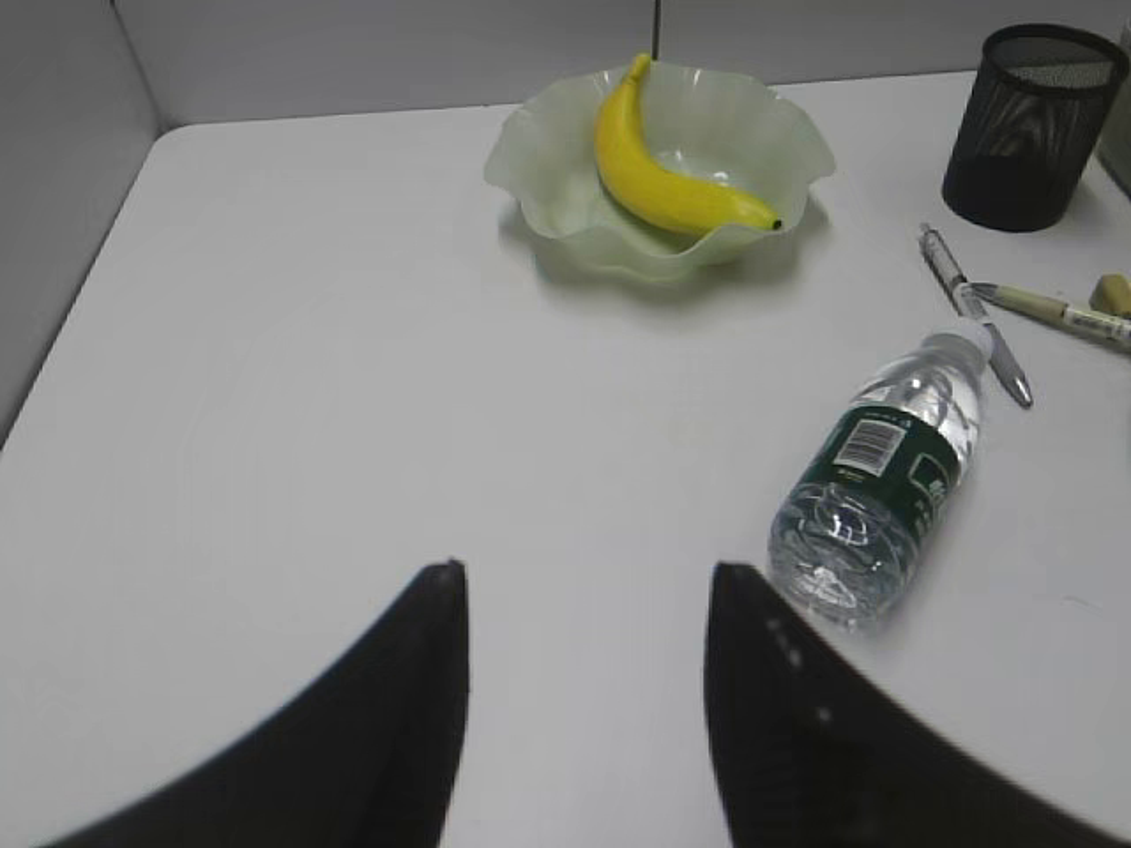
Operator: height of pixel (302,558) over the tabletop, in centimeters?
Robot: about 0.0 centimetres
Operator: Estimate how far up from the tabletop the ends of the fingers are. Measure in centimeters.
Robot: about 23.7 centimetres
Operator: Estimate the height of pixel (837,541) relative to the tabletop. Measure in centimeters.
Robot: about 4.6 centimetres
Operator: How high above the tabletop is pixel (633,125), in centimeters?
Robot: about 3.9 centimetres
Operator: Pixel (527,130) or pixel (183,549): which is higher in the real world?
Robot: pixel (527,130)
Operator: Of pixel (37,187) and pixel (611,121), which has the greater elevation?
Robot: pixel (37,187)
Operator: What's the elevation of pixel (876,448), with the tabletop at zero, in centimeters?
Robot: about 5.6 centimetres
